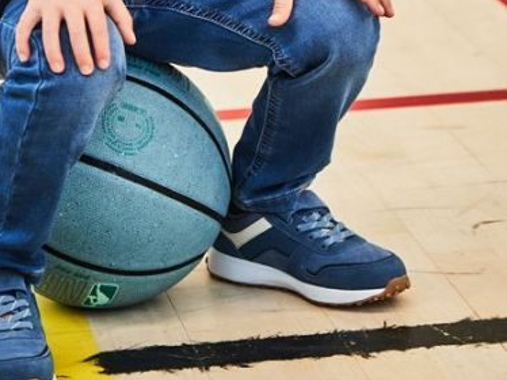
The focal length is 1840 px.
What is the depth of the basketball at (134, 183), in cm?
267.0
